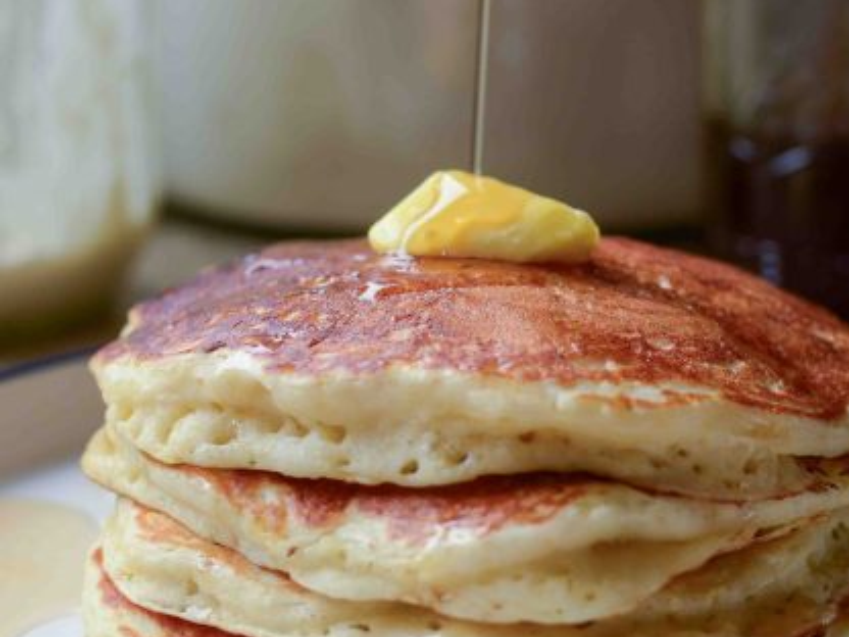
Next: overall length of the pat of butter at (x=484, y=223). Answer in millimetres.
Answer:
Around 32 mm.
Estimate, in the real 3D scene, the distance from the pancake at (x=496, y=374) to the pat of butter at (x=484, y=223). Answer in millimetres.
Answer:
Around 48 mm.
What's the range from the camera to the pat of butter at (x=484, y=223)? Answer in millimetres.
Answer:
Around 383 mm.
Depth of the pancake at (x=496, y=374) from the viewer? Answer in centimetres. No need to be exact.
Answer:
Around 34 cm.
